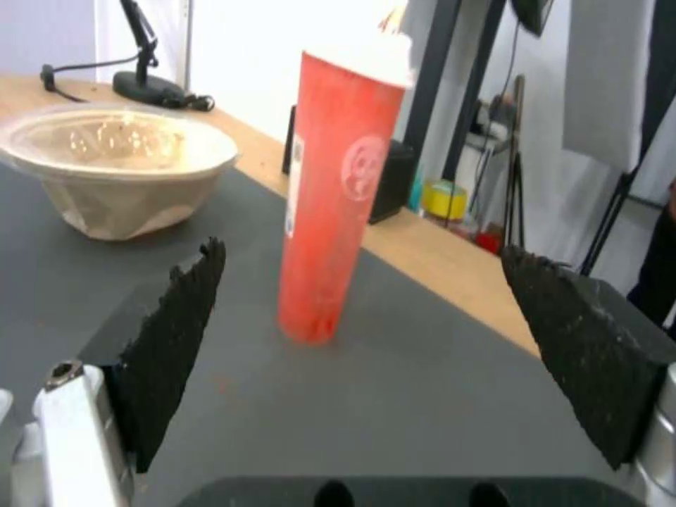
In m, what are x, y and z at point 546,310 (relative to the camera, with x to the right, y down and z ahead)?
(0.062, 0.013, 0.102)

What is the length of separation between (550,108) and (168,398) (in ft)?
8.69

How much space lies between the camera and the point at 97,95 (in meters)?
0.69

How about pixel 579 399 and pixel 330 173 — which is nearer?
pixel 579 399

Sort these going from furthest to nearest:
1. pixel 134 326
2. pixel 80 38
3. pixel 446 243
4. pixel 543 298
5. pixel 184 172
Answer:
pixel 80 38 > pixel 446 243 > pixel 184 172 > pixel 543 298 > pixel 134 326

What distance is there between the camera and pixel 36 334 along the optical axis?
0.826 ft

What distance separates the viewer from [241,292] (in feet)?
1.17

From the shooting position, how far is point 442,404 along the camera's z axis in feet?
1.04

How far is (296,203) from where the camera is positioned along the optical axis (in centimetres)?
26.6

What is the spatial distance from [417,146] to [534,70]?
1913 millimetres

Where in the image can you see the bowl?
[116, 165]

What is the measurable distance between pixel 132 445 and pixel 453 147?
4.227 feet

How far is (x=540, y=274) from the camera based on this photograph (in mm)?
105

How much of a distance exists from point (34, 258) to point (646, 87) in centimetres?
164.0

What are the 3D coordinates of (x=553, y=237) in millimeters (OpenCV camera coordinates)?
(1481, -73, 2338)

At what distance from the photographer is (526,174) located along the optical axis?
234.2 cm

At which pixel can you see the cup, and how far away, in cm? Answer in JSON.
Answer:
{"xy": [331, 190], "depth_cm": 24.6}

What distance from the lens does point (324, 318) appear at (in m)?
0.30

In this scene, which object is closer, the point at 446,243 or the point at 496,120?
the point at 446,243
